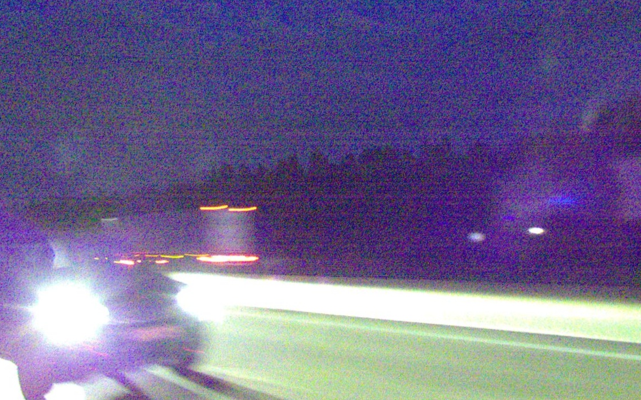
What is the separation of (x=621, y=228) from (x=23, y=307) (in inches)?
1314

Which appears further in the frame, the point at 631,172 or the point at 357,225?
the point at 357,225

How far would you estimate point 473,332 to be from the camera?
9387 millimetres

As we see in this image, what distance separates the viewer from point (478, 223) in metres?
38.6

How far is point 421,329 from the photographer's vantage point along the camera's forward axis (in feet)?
32.3

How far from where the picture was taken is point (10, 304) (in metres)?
8.77

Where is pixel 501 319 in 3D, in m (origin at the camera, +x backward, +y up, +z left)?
(-9.71, -2.05, -3.21)

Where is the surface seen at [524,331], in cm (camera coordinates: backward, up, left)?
(-920, -215, -345)

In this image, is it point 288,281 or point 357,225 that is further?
point 357,225

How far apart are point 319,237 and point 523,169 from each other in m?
17.8

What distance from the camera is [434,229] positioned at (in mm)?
40907

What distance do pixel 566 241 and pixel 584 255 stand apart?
1.86 m

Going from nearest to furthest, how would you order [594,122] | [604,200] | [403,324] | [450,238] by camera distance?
[403,324], [604,200], [450,238], [594,122]

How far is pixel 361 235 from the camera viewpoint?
151 feet

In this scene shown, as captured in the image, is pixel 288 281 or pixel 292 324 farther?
pixel 288 281

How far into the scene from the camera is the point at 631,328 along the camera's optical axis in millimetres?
8147

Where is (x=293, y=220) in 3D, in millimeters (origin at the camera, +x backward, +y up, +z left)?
(-50065, -1814, 2275)

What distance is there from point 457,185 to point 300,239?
1576cm

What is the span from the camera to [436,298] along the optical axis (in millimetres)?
10782

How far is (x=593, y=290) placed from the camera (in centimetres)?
875

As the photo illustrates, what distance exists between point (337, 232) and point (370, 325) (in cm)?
3563

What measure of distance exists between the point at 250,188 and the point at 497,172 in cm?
2833

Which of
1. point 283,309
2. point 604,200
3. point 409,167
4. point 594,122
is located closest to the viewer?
point 283,309
